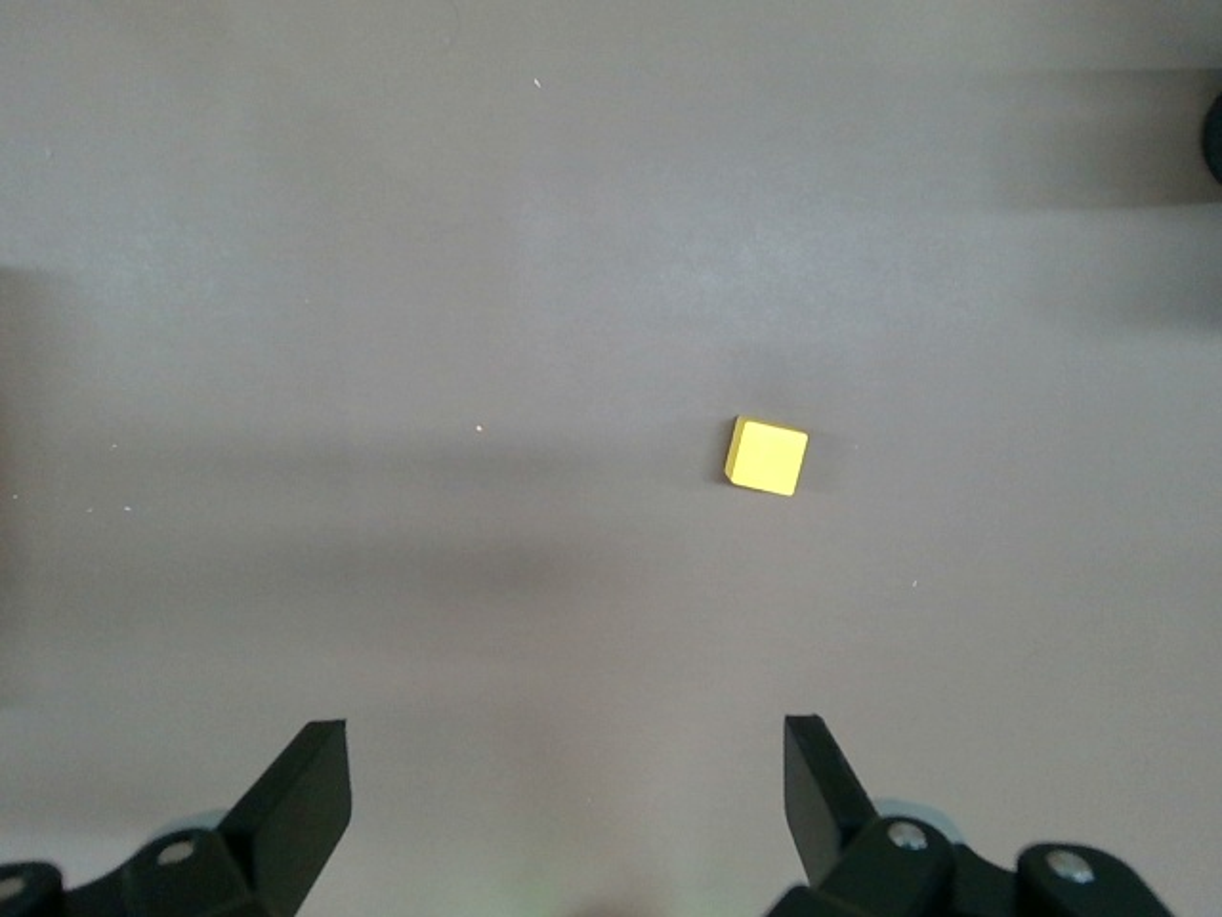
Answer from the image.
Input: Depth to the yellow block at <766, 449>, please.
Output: Around 56.1cm
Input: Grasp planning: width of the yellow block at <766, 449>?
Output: Around 5.5cm
